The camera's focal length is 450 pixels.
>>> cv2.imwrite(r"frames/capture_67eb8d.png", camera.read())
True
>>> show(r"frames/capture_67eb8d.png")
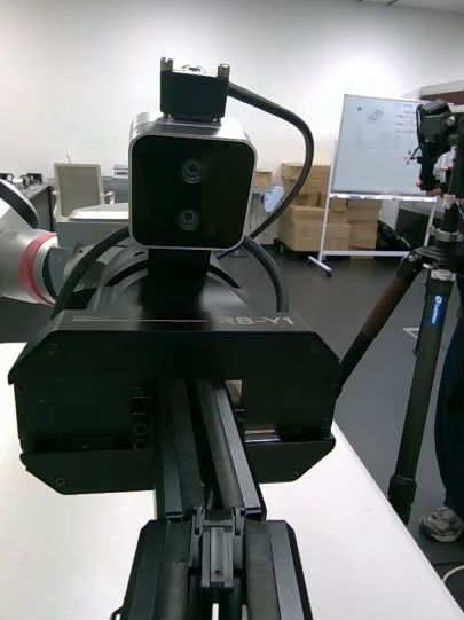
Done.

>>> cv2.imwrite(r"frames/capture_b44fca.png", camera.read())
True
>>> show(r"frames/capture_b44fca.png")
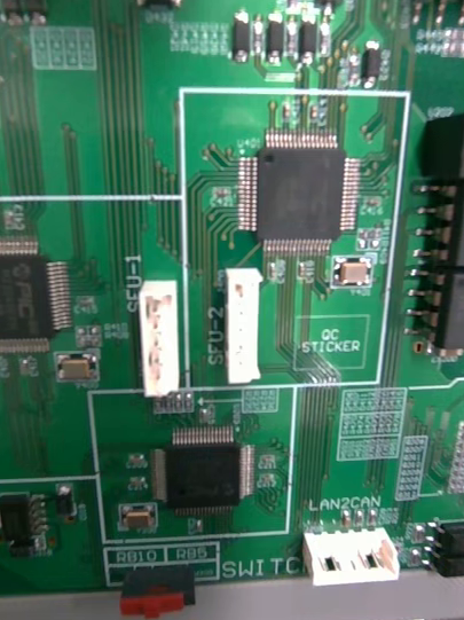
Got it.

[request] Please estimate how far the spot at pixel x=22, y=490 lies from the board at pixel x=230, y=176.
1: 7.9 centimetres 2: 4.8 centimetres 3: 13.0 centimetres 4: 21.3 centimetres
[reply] 2
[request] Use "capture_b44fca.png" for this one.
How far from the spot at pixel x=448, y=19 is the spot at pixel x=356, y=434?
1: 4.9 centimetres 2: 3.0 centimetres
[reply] 1
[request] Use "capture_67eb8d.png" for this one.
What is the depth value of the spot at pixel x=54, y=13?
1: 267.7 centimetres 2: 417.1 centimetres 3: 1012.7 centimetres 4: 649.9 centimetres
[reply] 2
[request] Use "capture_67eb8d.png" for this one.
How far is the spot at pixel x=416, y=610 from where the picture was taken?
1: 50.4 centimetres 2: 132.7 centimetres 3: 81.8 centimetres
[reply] 1
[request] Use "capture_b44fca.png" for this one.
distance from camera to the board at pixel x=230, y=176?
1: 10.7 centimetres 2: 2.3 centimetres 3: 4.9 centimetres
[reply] 3
